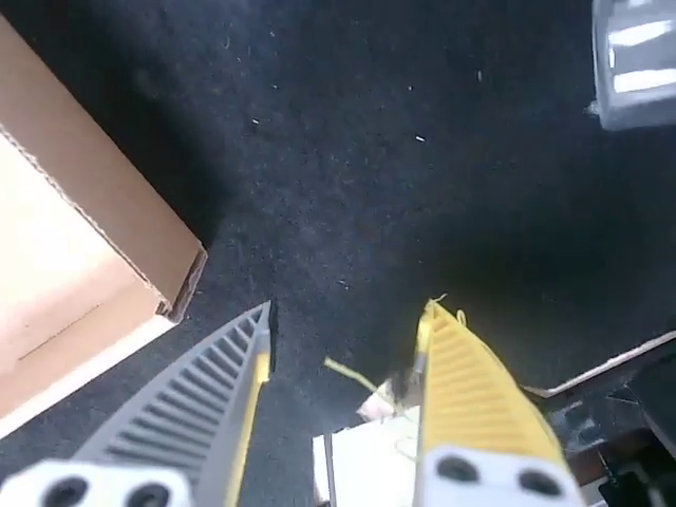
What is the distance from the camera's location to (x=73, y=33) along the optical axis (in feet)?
0.55

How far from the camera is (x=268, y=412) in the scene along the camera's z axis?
0.771 feet

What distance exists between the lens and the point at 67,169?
5.57 inches

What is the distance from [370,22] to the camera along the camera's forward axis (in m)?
0.17

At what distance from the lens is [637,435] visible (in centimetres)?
24.0

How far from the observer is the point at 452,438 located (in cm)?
8.6

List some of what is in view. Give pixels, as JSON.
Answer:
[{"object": "box", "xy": [95, 243]}]

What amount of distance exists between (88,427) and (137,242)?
5.47 inches

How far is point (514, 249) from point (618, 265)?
0.146 feet

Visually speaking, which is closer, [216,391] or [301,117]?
[216,391]

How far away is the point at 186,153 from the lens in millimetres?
183

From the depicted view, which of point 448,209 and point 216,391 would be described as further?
point 448,209

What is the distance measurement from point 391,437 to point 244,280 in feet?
0.36

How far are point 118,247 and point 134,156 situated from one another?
0.190 ft

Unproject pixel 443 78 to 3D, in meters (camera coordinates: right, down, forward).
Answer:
(0.042, -0.060, 0.172)

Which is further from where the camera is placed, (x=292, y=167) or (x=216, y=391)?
(x=292, y=167)

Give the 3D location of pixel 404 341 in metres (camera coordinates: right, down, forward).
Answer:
(0.036, 0.043, 0.218)

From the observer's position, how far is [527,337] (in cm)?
21.6
